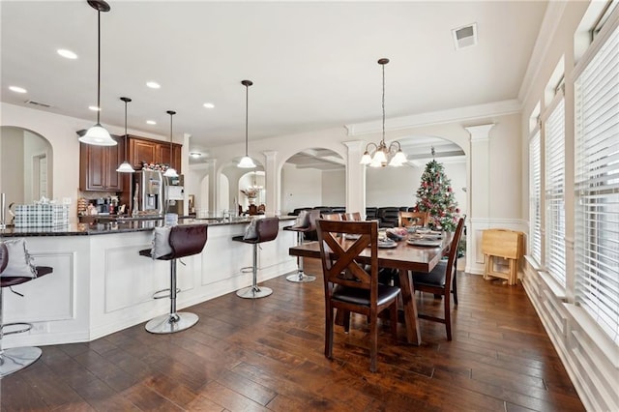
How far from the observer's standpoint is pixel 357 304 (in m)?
2.05

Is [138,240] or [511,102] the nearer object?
[138,240]

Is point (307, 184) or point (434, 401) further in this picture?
point (307, 184)

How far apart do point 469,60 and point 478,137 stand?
1.80m

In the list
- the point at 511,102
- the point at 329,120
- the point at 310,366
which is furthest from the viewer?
the point at 329,120

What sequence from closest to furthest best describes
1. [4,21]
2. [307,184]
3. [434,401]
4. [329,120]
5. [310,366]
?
[434,401]
[310,366]
[4,21]
[329,120]
[307,184]

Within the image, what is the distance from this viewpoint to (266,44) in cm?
278

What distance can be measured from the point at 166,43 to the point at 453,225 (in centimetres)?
536

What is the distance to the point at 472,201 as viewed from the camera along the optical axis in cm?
464

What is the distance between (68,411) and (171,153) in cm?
528

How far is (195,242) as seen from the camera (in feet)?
8.80

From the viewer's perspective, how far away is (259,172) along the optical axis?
12.8 metres

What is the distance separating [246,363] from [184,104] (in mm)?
3854

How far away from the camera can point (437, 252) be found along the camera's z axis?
223 centimetres

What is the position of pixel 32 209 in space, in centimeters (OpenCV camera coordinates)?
(-249, 3, 268)

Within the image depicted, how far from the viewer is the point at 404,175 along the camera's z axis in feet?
35.7

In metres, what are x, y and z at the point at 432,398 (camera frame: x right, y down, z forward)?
(0.70, 1.09, 1.69)

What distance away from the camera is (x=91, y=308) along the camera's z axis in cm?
246

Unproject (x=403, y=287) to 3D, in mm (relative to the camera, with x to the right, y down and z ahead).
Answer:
(761, 660, 2402)

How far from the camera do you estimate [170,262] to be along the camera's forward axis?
2.85 meters

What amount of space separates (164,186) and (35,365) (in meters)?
4.14

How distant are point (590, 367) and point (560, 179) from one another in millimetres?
1584

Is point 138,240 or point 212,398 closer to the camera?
point 212,398
